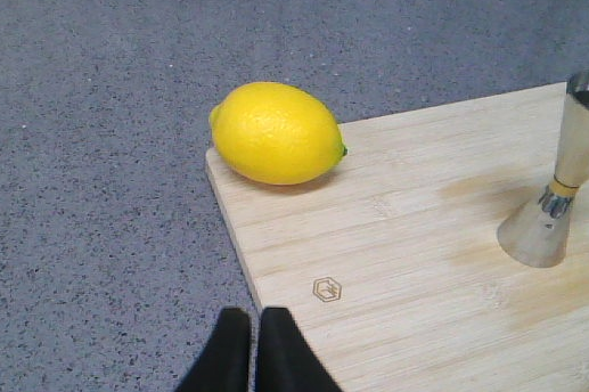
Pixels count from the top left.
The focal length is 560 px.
Q1. the lemon, width
Measure in cm. Reply in plain English.
A1. About 7.6 centimetres.

Q2. So how far away from us is the jigger in this picture? Measure in cm. Reply in plain English.
A2. 34.3 centimetres or so.

Q3. I'd like the distance from the camera to the wooden board. Measure in cm. Reply in plain English.
A3. It's 30.4 centimetres away.

